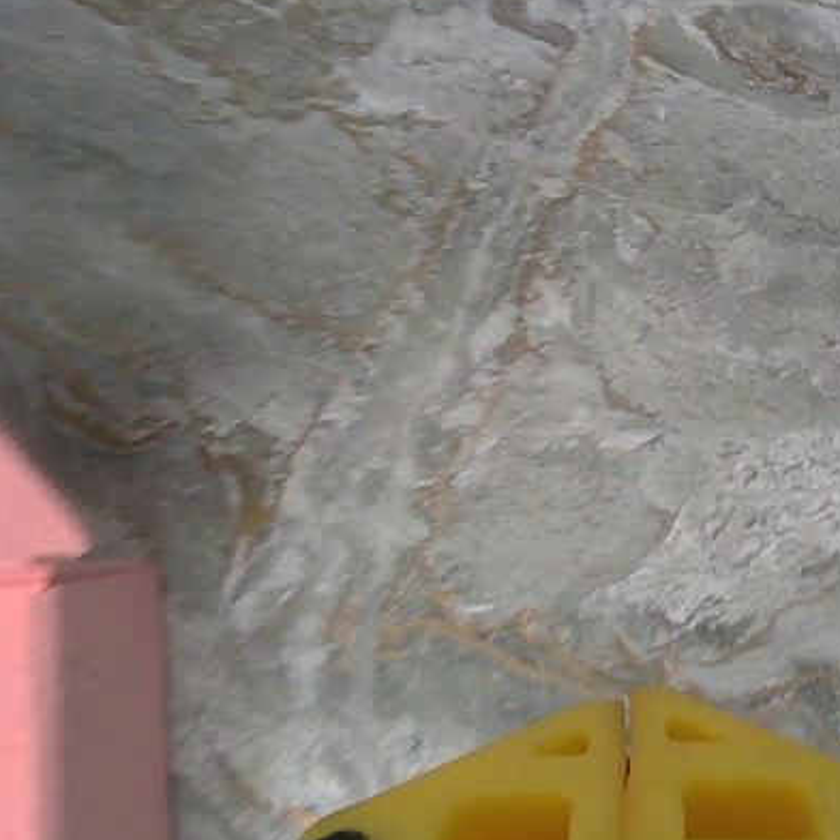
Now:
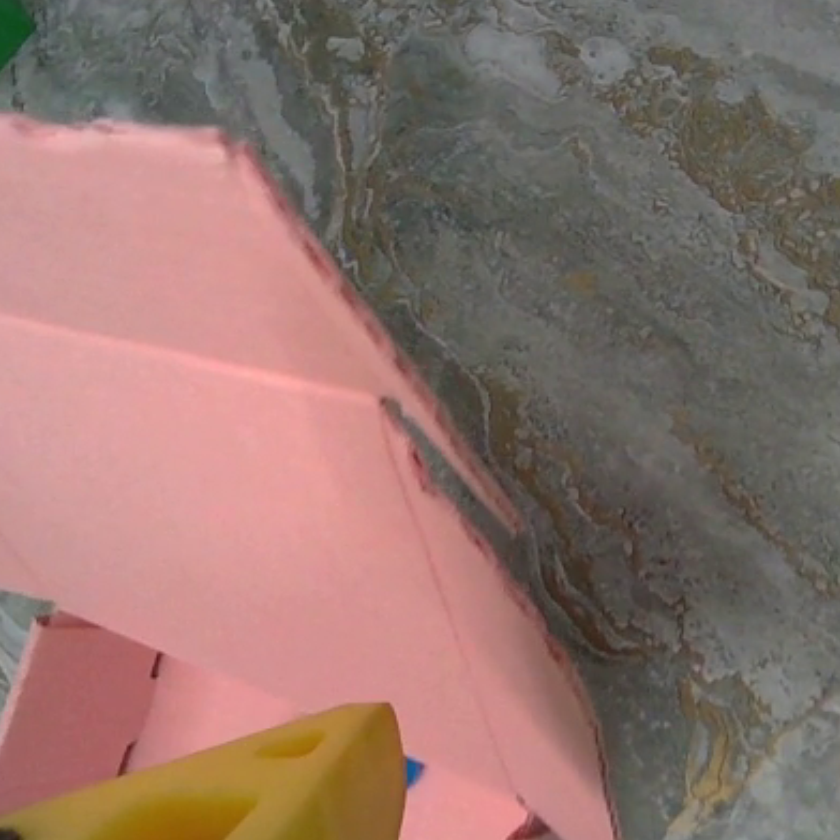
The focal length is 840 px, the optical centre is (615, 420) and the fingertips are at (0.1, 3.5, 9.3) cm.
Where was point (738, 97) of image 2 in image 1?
out of view
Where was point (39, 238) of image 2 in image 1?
out of view
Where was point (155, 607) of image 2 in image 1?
out of view
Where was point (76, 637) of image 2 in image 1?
out of view
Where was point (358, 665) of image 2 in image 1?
out of view
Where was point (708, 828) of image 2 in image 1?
[257, 556]
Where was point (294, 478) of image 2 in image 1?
out of view
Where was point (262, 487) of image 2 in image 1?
out of view
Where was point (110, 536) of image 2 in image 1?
out of view
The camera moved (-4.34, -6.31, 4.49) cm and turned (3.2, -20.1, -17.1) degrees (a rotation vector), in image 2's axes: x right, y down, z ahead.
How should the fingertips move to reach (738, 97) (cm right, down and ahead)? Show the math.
In image 1: out of view, so can't triangulate
Depth ≈ 21.9 cm
Right of the camera = (x − centre x) × depth ÷ focal length = (738 − 615) × 21.9 ÷ 840 = 3.2 cm
Down from the camera = (y − centre y) × depth ÷ focal length = (97 − 420) × 21.9 ÷ 840 = -8.4 cm
Offset = (right, down, depth) − fingertips = (3.2, -8.4, 21.9) − (0.1, 3.5, 9.3) = (3.1, -11.9, 12.6) cm
If I closed now, would that point be between the fingertips? no
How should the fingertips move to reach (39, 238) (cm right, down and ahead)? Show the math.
In image 1: out of view, so can't triangulate
Depth ≈ 10.5 cm
Right of the camera = (x − centre x) × depth ÷ focal length = (39 − 615) × 10.5 ÷ 840 = -7.2 cm
Down from the camera = (y − centre y) × depth ÷ focal length = (238 − 420) × 10.5 ÷ 840 = -2.3 cm
Offset = (right, down, depth) − fingertips = (-7.2, -2.3, 10.5) − (0.1, 3.5, 9.3) = (-7.3, -5.8, 1.2) cm
If I closed now, would that point be between the fingertips? no
